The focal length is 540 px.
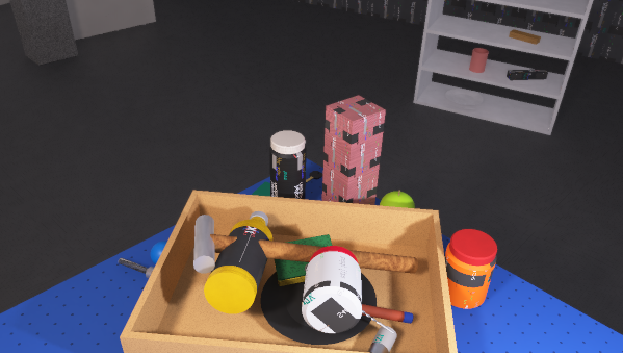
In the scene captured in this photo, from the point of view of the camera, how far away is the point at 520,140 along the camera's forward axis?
2559mm

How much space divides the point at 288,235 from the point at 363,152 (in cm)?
19.1

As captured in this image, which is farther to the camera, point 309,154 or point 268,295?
point 309,154

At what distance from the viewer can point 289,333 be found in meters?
0.728

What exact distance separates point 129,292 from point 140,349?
16.8 cm

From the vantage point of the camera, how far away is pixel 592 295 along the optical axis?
5.649 ft

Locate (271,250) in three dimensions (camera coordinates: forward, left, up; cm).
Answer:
(75.6, 5.5, -10.3)

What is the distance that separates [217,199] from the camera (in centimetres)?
88.9

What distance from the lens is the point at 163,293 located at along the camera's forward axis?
763 millimetres

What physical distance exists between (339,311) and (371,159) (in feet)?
1.003

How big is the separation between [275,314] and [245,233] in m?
0.120

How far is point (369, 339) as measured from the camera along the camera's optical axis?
0.737m

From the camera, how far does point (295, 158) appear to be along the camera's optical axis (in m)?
0.885

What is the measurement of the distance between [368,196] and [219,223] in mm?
257

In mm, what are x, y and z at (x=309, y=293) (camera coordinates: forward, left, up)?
(664, 2, -143)

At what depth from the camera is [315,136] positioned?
8.296 feet

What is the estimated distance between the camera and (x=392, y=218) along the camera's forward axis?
87.1 cm

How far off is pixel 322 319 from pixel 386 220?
253 mm

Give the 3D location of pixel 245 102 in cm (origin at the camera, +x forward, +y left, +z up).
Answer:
(279.8, 33.4, 37.8)
